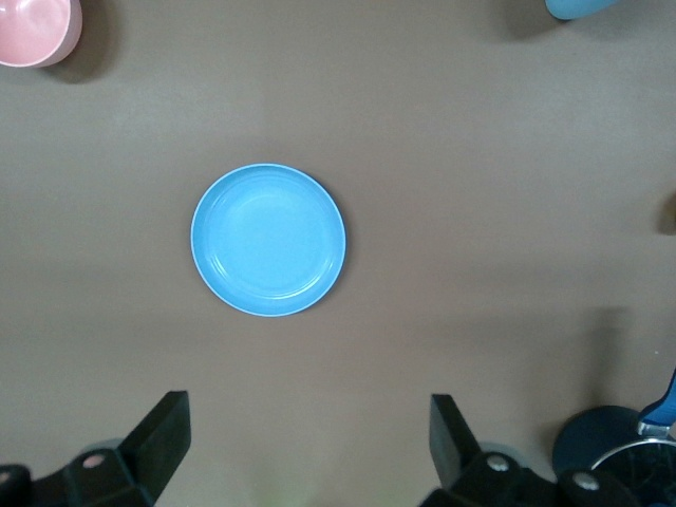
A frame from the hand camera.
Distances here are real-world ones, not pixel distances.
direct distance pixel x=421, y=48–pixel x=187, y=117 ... 0.307 m
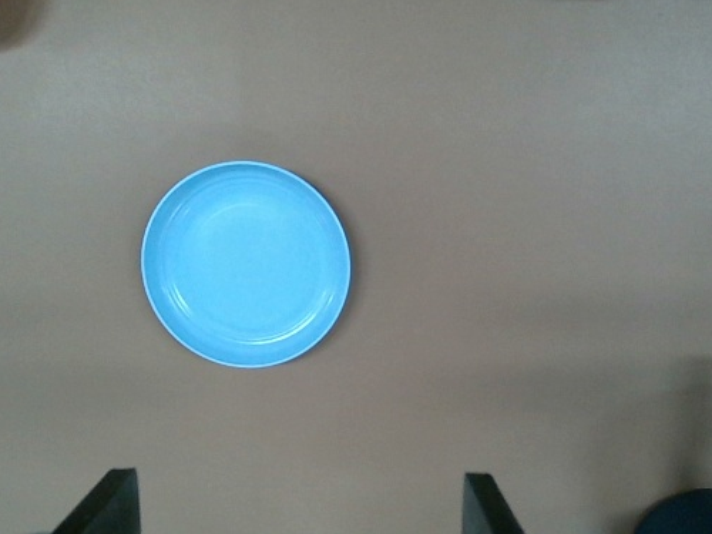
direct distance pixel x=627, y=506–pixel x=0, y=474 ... 0.692 m
